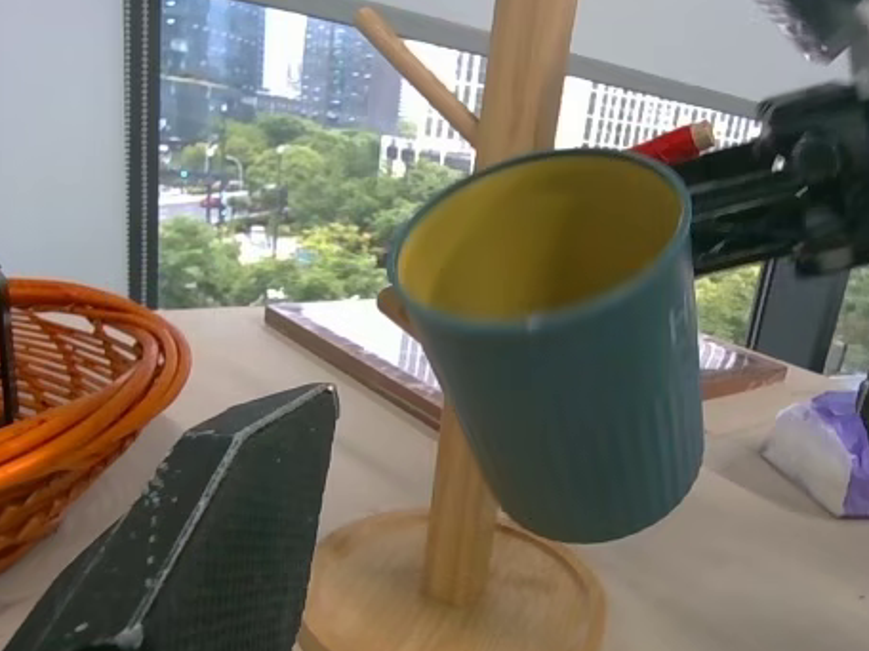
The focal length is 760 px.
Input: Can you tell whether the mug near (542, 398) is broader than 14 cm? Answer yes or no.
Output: No
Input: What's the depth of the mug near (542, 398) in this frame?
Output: Close to 18.9 cm.
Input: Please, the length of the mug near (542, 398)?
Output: Around 11.9 cm, longest side.
